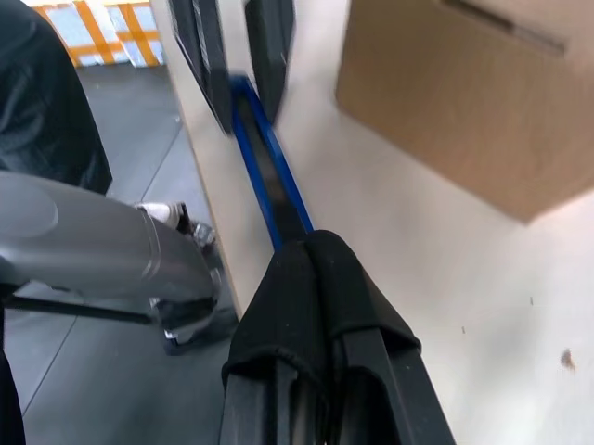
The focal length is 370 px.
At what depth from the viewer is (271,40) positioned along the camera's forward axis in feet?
0.448

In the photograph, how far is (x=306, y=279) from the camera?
0.070 m

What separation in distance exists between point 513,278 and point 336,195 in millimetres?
69

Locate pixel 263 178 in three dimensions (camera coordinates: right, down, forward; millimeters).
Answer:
(-11, -15, 140)

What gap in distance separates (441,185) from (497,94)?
0.046m

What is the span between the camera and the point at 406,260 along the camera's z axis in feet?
0.431

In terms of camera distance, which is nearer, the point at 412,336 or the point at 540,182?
the point at 412,336

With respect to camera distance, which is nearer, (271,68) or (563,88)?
(563,88)

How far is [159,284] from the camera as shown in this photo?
0.406 m

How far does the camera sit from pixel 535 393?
0.109 metres

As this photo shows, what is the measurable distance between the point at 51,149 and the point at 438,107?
0.615 m

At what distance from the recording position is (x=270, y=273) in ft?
0.242

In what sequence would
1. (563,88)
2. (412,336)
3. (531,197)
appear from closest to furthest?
1. (412,336)
2. (563,88)
3. (531,197)

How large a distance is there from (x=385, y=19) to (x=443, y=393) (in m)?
0.116

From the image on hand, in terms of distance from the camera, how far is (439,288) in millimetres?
126

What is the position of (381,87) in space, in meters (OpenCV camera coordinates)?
(0.033, -0.047, 0.134)

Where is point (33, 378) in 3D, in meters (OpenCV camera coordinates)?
(-0.550, 0.345, 0.776)

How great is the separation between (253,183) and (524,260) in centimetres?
10.2

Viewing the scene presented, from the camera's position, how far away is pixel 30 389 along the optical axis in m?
0.767

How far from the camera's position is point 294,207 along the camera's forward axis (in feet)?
0.430

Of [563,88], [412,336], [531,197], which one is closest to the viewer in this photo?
[412,336]

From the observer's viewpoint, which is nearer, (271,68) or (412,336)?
(412,336)

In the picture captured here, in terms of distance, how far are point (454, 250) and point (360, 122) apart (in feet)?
0.209
